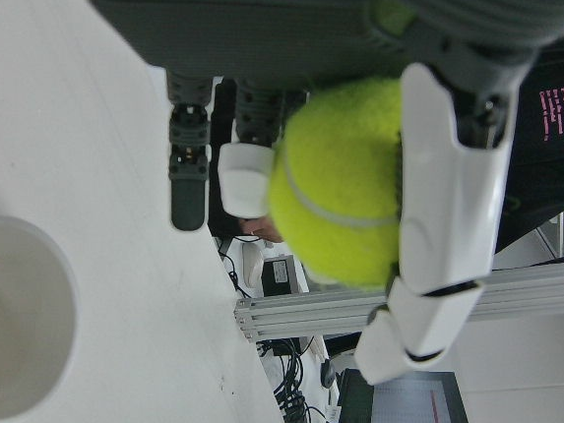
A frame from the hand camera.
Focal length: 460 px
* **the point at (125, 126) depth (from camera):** 487 mm
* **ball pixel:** (342, 183)
